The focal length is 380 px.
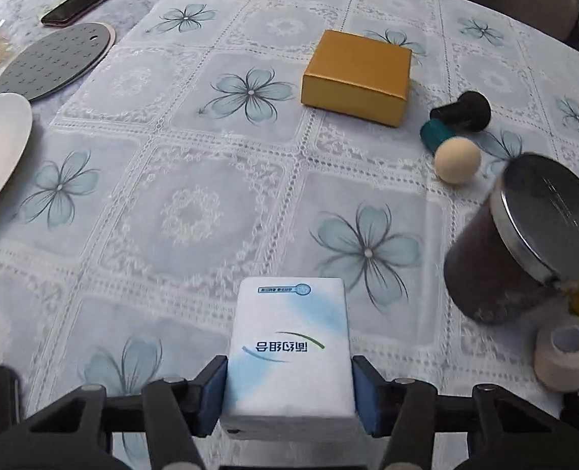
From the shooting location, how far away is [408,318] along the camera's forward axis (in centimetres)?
23.6

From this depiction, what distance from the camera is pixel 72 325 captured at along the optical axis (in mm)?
225

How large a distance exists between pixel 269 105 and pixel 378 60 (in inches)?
4.22

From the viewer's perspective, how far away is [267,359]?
0.461 feet

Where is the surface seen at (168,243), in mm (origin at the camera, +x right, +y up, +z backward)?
(-85, -5, -257)

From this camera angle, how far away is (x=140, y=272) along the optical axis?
24.5 centimetres

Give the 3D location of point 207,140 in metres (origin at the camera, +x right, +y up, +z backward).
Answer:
(-0.068, 0.079, -0.304)

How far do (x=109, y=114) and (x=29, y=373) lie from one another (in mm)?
240

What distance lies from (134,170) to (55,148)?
0.101 metres

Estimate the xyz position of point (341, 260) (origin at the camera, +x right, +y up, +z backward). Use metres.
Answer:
(0.035, -0.017, -0.255)

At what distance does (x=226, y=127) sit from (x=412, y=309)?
8.14 inches

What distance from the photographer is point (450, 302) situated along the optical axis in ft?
0.795

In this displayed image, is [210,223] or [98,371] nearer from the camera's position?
[98,371]

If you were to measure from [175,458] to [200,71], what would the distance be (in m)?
0.362

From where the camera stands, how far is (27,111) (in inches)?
11.83

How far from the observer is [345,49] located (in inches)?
12.45

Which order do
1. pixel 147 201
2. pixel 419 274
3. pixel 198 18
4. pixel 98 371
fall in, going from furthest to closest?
pixel 198 18, pixel 147 201, pixel 419 274, pixel 98 371

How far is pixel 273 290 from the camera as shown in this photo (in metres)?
0.169

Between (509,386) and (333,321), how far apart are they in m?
0.160

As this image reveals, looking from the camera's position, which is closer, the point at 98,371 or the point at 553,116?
the point at 98,371

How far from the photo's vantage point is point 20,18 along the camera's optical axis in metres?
0.463

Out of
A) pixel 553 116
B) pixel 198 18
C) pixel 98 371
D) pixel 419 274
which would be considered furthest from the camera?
pixel 198 18

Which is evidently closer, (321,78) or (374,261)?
(374,261)
